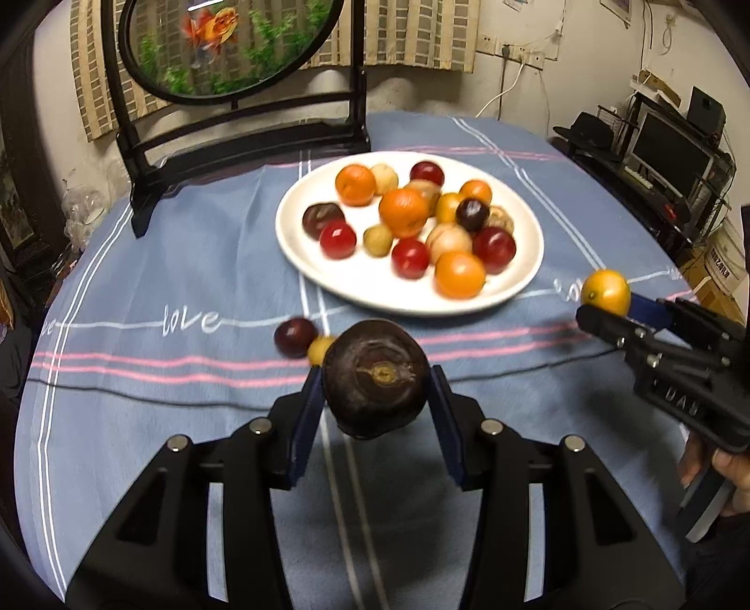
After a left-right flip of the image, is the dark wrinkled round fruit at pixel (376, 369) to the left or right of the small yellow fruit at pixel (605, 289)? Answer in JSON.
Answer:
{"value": "right"}
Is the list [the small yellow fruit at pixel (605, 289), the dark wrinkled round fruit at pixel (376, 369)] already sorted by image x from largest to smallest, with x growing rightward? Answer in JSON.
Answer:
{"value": "yes"}
